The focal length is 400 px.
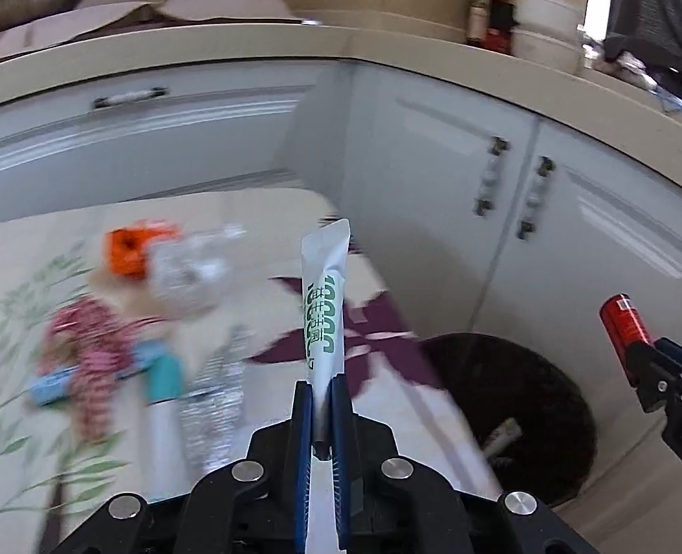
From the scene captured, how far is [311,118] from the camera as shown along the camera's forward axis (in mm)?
713

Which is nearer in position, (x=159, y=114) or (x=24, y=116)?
(x=24, y=116)

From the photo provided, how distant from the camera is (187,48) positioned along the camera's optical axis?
19.50 inches

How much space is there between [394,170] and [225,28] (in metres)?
0.382

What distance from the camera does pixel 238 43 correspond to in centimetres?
53.5

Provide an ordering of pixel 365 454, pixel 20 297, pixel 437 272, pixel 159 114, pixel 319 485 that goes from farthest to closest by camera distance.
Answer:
pixel 437 272
pixel 159 114
pixel 20 297
pixel 319 485
pixel 365 454

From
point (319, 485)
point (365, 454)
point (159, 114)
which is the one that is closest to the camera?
point (365, 454)

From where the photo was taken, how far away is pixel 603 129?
345 millimetres

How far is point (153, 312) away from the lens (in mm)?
241

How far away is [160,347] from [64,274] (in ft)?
0.434

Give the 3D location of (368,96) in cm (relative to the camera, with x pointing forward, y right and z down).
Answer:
(68.9, 5.4, -33.8)

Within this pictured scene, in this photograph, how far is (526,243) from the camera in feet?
1.671

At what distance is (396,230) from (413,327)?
0.192m

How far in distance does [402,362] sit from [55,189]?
0.587 m

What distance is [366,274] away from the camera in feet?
0.984

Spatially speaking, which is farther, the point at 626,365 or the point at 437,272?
the point at 437,272

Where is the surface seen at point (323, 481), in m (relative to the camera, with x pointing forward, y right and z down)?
(0.165, -0.007, 0.093)

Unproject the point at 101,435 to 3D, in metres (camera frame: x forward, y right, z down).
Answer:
(0.156, -0.116, 0.076)

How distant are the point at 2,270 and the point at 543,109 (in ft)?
1.945

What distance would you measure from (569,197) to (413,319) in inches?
16.13

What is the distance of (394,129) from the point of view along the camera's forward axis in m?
0.666

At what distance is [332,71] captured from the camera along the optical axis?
67.4 centimetres

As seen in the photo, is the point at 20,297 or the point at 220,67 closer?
the point at 20,297
